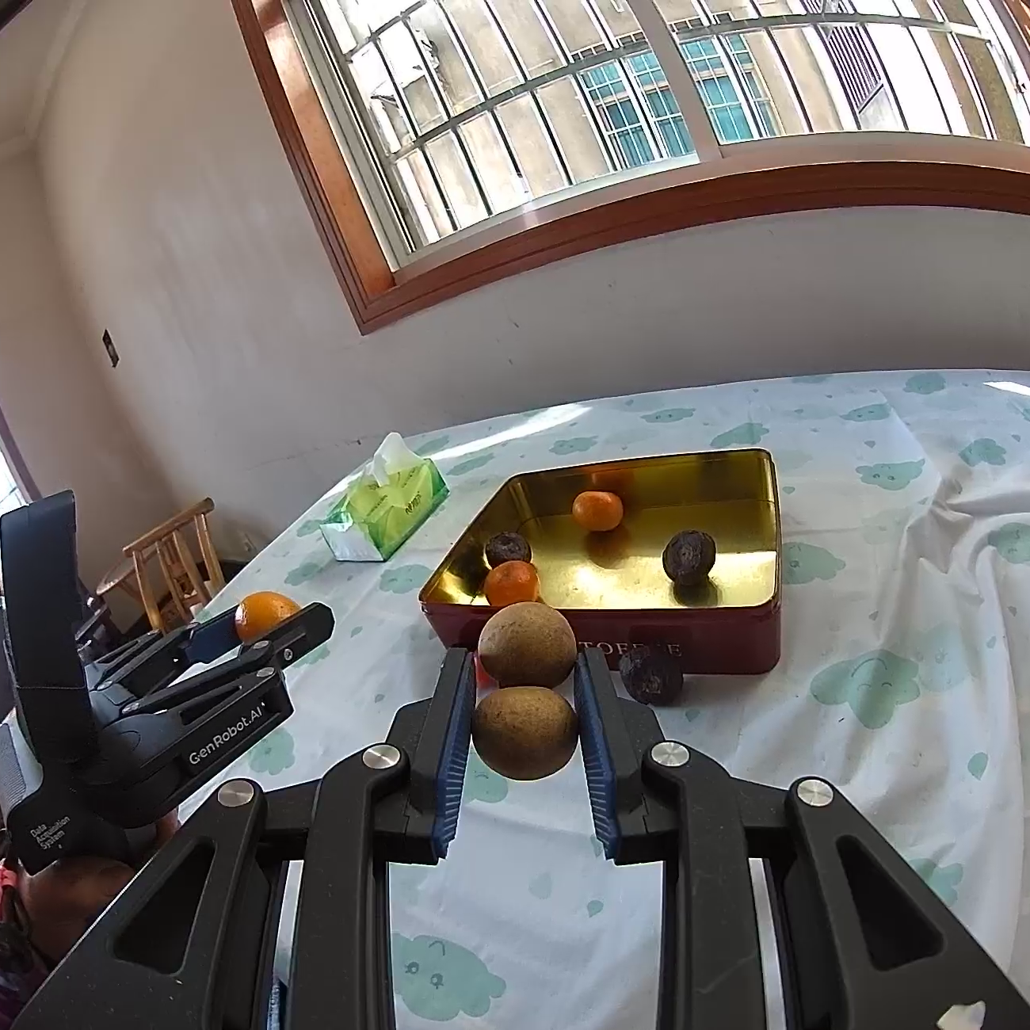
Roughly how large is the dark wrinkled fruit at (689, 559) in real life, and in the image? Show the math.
True span ≈ 3.7 cm
Endpoints: (689, 530), (689, 585)
Span in pixels = 585 - 530 = 55 px
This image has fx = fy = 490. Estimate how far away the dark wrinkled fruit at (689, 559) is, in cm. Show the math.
Distance = focal length · true span / span in pixels = 490 · 3.7 / 55 = 33.0 cm
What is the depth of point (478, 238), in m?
0.788
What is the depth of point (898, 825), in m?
0.139
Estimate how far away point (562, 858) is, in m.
0.196
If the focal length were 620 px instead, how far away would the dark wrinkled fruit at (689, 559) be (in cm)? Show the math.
Distance = focal length · true span / span in pixels = 620 · 3.7 / 55 = 41.7 cm
